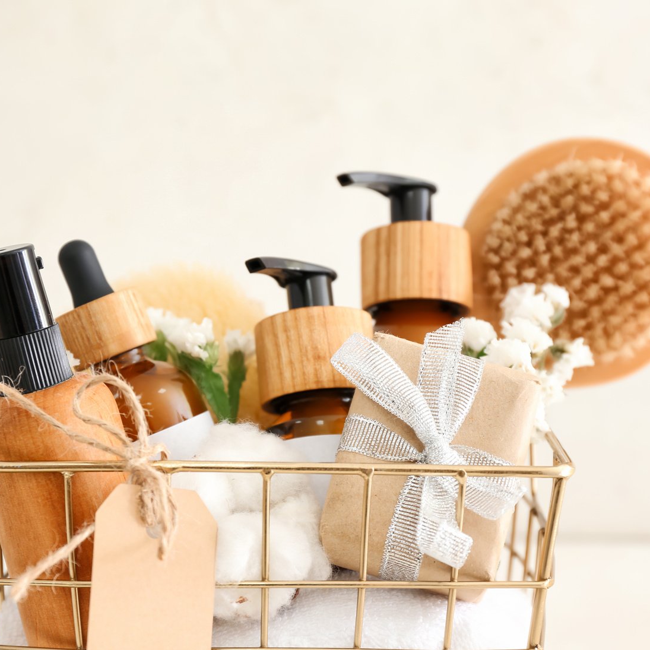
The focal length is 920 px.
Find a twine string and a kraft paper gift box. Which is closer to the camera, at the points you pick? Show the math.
Twine string: pixel (130, 459), depth ≈ 25.8 cm
Kraft paper gift box: pixel (478, 430), depth ≈ 28.6 cm
Comparison: 25.8 < 28.6
Answer: twine string
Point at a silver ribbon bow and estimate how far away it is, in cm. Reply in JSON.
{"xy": [436, 440], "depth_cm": 28.2}
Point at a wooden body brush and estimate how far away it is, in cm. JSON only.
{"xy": [594, 247], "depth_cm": 38.3}
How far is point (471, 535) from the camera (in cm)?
28.1
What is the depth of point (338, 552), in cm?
28.7
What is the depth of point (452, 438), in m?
0.29
